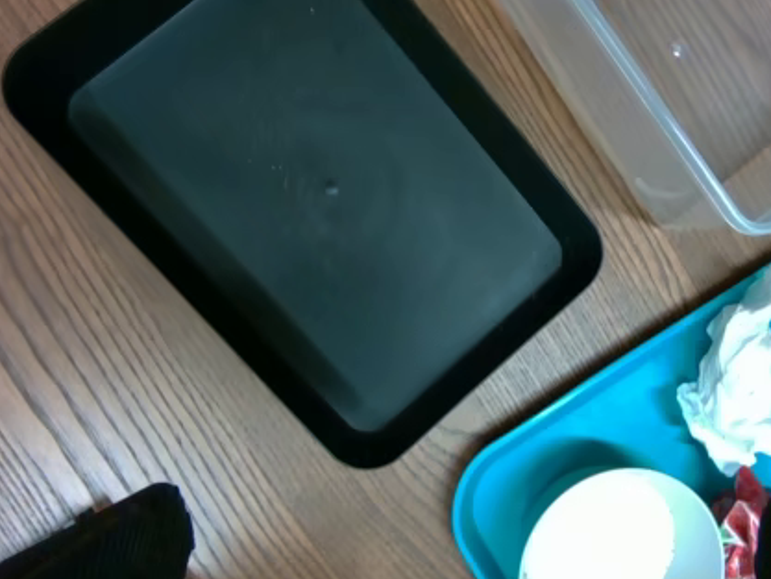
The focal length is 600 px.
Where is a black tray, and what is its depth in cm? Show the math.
Location: (257, 108)
Opposite edges: (174, 283), (441, 40)
Size in the image = √((441 - 174)² + (283 - 40)²) = 361 px
Real size ≈ 20.5 cm
Distance from the camera = focal length × real size / size in the image = 600 × 20.5 / 361 = 34.1 cm
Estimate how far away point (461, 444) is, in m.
0.362
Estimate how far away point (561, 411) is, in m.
0.367
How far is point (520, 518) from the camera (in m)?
0.368
